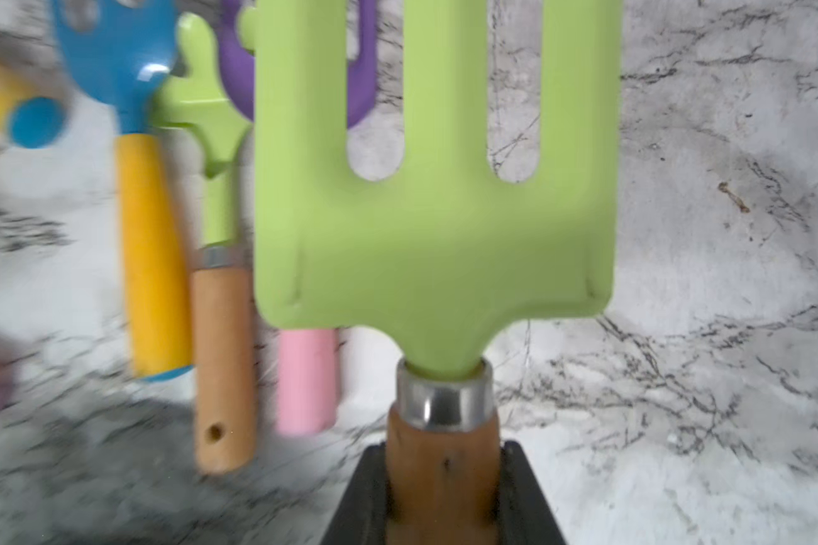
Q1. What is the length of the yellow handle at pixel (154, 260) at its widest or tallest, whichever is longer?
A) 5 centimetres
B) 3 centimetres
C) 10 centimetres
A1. C

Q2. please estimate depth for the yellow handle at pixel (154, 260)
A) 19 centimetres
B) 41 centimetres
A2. A

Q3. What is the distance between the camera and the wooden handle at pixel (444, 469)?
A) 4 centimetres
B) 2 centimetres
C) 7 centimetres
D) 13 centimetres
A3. C

